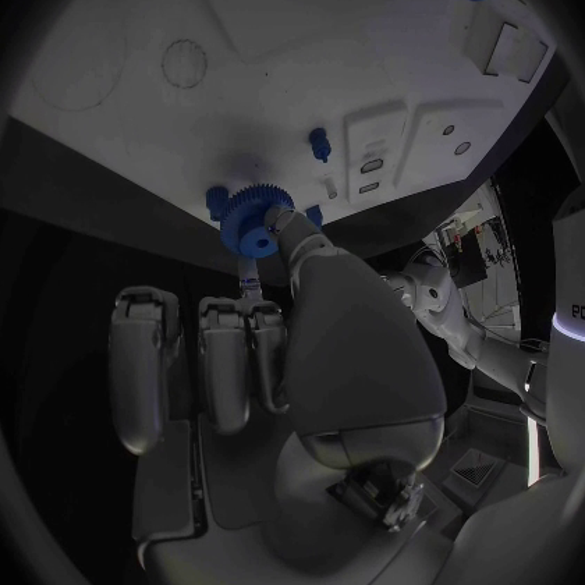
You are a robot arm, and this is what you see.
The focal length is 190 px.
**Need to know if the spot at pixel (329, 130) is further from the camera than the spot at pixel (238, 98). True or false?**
true

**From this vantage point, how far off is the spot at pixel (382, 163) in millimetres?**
The depth is 158 mm.

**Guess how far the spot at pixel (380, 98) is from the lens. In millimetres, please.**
The depth is 96 mm.

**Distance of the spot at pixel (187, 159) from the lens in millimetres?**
Its depth is about 111 mm.

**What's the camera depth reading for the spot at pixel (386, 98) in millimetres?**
Estimated at 97 mm.

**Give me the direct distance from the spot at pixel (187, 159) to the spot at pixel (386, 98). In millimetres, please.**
153 mm

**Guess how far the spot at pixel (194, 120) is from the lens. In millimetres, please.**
Somewhere near 87 mm.

